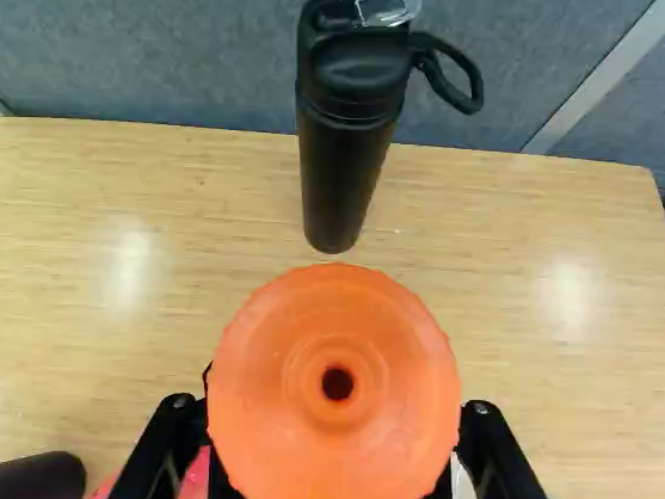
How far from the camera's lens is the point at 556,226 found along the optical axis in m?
0.402

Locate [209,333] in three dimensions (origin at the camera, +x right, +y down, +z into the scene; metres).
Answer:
(-0.145, 0.099, 0.326)

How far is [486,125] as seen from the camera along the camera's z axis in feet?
1.426

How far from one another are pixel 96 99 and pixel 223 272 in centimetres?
33.8

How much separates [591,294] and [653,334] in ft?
0.297

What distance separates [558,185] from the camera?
429mm

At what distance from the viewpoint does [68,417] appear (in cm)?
28.4

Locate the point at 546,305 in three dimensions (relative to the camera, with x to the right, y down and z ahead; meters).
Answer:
(0.270, 0.071, 0.357)

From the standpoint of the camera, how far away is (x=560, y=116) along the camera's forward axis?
407 millimetres

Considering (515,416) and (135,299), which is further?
(135,299)

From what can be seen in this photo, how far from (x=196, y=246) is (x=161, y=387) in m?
0.171

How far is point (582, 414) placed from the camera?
309mm

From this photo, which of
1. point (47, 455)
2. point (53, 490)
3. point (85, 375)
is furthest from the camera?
point (85, 375)

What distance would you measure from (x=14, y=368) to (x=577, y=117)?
775mm

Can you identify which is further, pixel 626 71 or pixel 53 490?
pixel 626 71

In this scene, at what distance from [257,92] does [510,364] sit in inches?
18.81

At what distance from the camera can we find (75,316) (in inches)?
12.82

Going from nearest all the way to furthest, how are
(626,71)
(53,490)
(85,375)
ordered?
(53,490)
(85,375)
(626,71)

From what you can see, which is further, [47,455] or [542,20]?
[542,20]

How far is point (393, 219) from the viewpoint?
395 millimetres

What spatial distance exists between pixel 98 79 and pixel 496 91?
1.744 feet

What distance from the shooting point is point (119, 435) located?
11.06 inches

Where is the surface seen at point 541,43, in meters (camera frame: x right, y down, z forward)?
(0.229, -0.225, 0.330)
